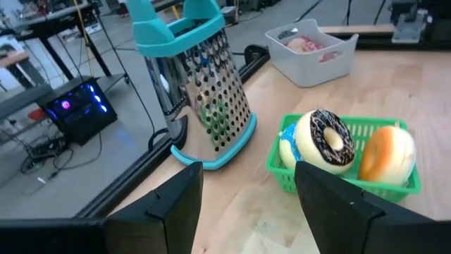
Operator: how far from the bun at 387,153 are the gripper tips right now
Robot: 19.7 cm.
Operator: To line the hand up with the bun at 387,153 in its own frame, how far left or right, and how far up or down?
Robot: Right by 15.4 cm and down by 4.7 cm.
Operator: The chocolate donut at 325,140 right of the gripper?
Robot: Yes.
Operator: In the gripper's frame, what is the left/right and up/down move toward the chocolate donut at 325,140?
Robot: Right by 10.4 cm and down by 4.6 cm.
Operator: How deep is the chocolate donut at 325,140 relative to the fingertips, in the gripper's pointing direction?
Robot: 14.8 cm.
